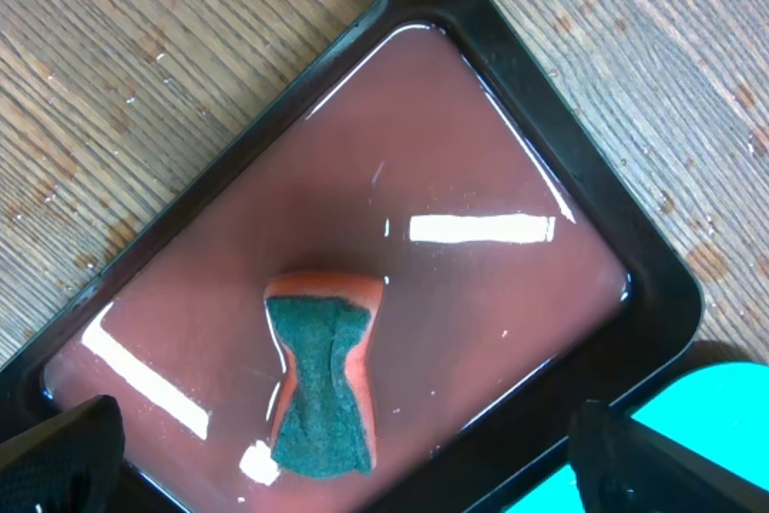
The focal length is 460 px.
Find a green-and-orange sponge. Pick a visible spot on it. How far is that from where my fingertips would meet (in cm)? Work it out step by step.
Where the fingertips would meet: at (343, 422), depth: about 9.5 cm
Green-and-orange sponge: at (323, 378), depth: about 20.3 cm
Ahead = object depth - fingertip depth = 20.3 - 9.5 = 10.8 cm
Right of the fingertips: about -1.0 cm
Down from the fingertips: about 1.9 cm
Total distance = sqrt(ahead^2 + right^2 + down^2) = sqrt(10.8^2 + (-1.0)^2 + 1.9^2) = 11.0 cm
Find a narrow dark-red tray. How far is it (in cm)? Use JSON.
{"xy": [316, 244], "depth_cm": 21.7}
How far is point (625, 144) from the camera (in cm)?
21.3
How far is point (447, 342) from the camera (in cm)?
23.1
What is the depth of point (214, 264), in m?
0.22
